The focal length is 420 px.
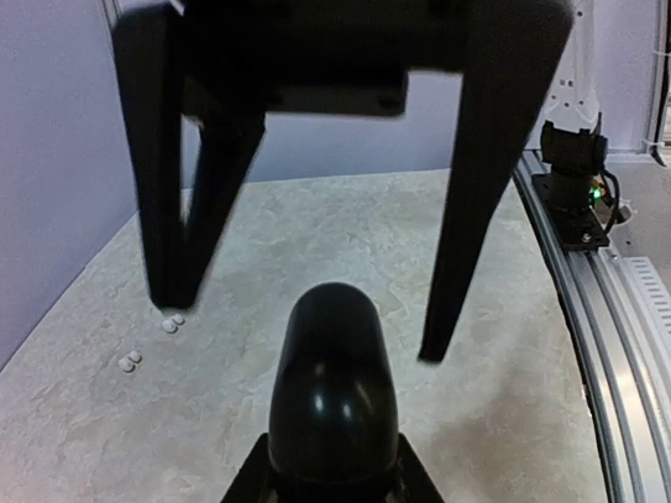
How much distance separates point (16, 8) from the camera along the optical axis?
1.491ft

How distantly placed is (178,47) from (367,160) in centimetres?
71.4

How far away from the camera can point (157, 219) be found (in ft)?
0.307

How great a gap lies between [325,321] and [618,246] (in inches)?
20.61

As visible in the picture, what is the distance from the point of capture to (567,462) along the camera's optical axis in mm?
272

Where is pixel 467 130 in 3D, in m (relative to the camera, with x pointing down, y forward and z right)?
(-0.022, 0.072, 0.024)

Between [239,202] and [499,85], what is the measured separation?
2.253 ft

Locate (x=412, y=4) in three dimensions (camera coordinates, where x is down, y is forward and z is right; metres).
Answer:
(-0.051, 0.076, 0.016)

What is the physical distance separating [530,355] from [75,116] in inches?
30.56

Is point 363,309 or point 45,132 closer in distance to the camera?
point 363,309

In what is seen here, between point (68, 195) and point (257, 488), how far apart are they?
28.36 inches

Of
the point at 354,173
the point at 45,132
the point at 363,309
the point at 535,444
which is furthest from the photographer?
the point at 354,173

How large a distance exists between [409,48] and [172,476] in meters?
0.374

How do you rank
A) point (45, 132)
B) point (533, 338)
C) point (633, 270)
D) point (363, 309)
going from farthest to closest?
point (45, 132) > point (633, 270) > point (533, 338) > point (363, 309)

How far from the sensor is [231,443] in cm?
34.4

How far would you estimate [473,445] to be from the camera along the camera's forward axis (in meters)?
0.307

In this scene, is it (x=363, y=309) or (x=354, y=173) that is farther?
(x=354, y=173)

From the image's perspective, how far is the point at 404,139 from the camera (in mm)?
743

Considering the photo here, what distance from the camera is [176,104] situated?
9.0 cm

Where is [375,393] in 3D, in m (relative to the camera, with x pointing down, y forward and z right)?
(0.026, 0.074, 0.007)

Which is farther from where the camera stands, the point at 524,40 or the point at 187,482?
the point at 187,482

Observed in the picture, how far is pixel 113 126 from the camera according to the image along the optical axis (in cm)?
72.7

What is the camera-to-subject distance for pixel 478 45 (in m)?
0.068
